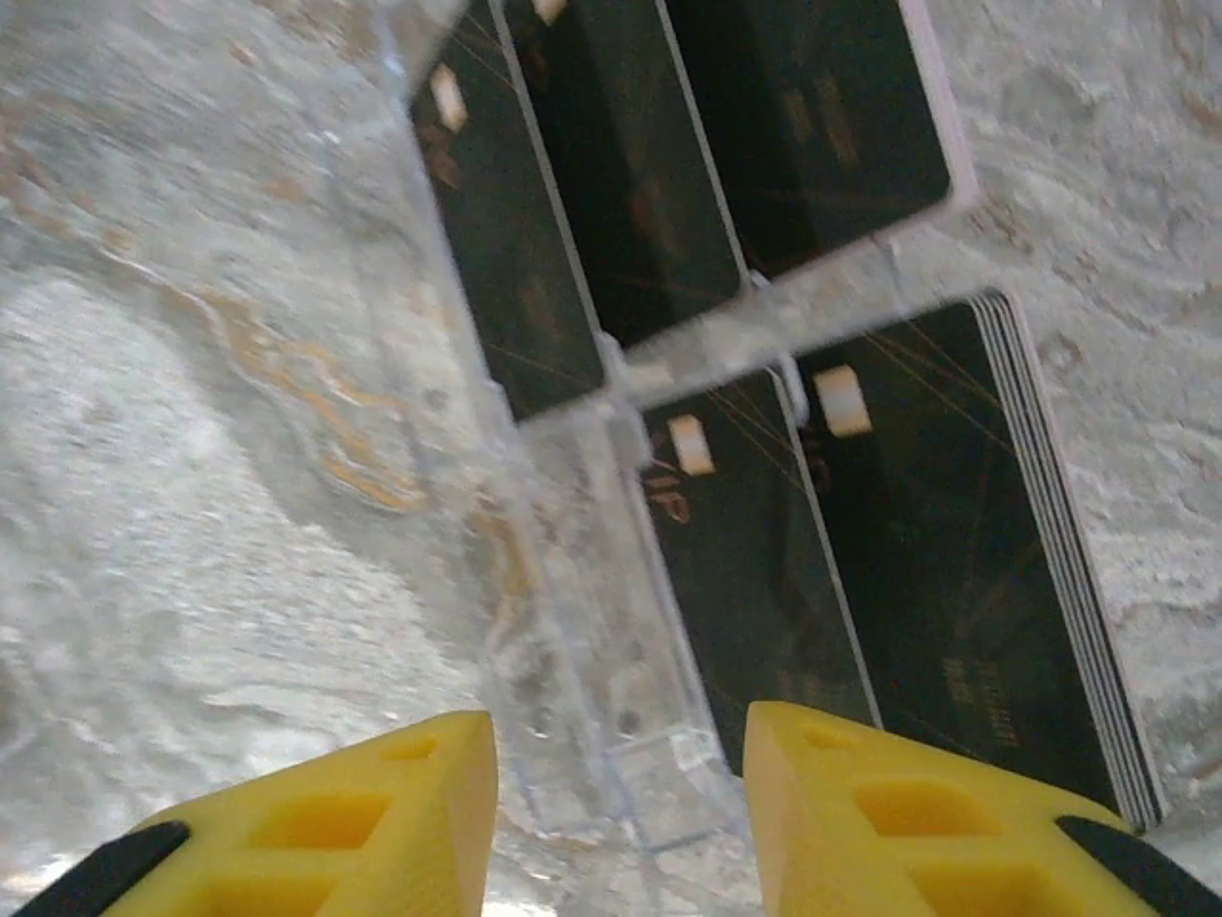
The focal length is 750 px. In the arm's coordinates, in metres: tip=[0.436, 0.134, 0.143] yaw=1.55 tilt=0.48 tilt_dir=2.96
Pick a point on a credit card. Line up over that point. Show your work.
Credit card: at (613, 104)
Spot straight below the gripper: (584, 597)
Gap right in the picture ≈ 0.005 m
Gap up in the picture ≈ 0.105 m
Picture right, in the arm's axes = (cos(yaw), sin(yaw)) = (cos(1.55), sin(1.55)) = (0.021, 1.000)
Picture up, in the arm's axes = (-sin(yaw), cos(yaw)) = (-1.000, 0.021)
Move = gap right · picture right + gap up · picture up = 0.005 · (0.021, 1.000) + 0.105 · (-1.000, 0.021) = (-0.105, 0.007) m
New position = tip + move = (0.436, 0.134) + (-0.105, 0.007) = (0.331, 0.141) m
Length of the move = √((-0.105)² + 0.007²) = 0.105 m
Lined up before moving (within 0.02 m)? 0.105 ≥ 0.02, so no
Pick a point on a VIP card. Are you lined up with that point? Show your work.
VIP card: at (503, 214)
Spot straight below the gripper: (584, 597)
Gap right in the picture ≈ -0.018 m
Gap up in the picture ≈ 0.092 m
Picture right, in the arm's axes = (cos(yaw), sin(yaw)) = (cos(1.55), sin(1.55)) = (0.021, 1.000)
Picture up, in the arm's axes = (-sin(yaw), cos(yaw)) = (-1.000, 0.021)
Move = gap right · picture right + gap up · picture up = -0.018 · (0.021, 1.000) + 0.092 · (-1.000, 0.021) = (-0.092, -0.016) m
New position = tip + move = (0.436, 0.134) + (-0.092, -0.016) = (0.344, 0.118) m
Length of the move = √((-0.092)² + (-0.016)²) = 0.093 m
Lined up (within 0.02 m)? 0.093 ≥ 0.02, so no
